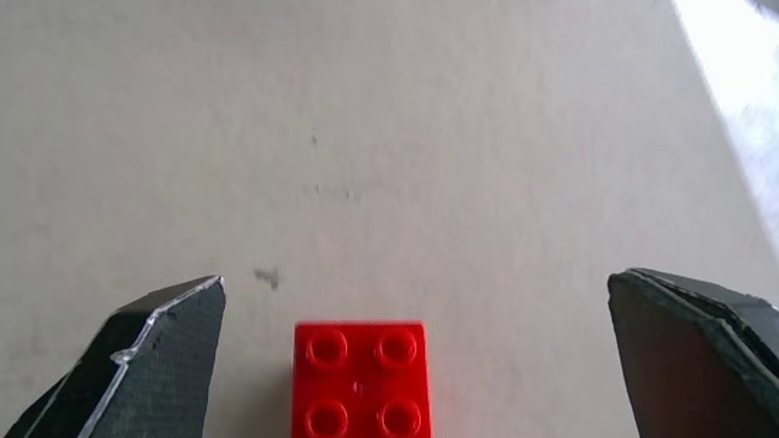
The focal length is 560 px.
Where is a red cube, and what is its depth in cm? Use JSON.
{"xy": [361, 389], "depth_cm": 11.4}
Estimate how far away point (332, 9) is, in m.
0.199
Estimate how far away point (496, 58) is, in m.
0.195
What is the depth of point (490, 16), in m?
0.203
